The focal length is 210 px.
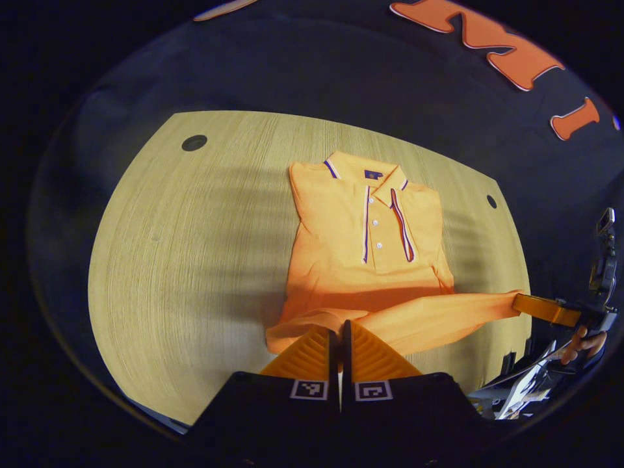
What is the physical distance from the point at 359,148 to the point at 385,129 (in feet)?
0.363

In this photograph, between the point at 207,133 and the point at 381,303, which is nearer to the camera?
the point at 381,303

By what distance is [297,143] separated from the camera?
42.4 centimetres

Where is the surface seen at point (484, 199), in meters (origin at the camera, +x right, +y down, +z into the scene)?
(0.541, -0.130, 0.485)

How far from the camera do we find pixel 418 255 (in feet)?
1.113

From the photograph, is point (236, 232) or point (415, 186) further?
point (415, 186)

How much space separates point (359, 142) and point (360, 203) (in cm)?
22.4

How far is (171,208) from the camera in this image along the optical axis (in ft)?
0.966

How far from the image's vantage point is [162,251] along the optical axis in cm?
26.1

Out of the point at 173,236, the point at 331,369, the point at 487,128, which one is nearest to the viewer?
the point at 331,369

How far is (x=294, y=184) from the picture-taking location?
356mm

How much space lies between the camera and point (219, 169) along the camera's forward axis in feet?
1.154

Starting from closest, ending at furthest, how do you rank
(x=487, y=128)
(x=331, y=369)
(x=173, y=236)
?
(x=331, y=369)
(x=173, y=236)
(x=487, y=128)

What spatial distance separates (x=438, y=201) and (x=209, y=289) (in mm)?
494

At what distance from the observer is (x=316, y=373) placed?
0.264ft

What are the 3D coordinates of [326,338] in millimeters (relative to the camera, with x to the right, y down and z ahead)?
(7, 76, 119)

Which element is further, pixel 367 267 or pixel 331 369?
pixel 367 267

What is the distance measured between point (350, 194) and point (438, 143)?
38.1 centimetres

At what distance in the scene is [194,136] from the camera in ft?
1.234

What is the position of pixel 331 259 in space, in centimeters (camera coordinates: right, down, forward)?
(2.8, 4.4, 30.8)

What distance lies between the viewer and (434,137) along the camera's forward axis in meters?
0.451

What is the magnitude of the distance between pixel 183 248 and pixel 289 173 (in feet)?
0.771

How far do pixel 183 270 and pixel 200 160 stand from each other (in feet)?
0.798
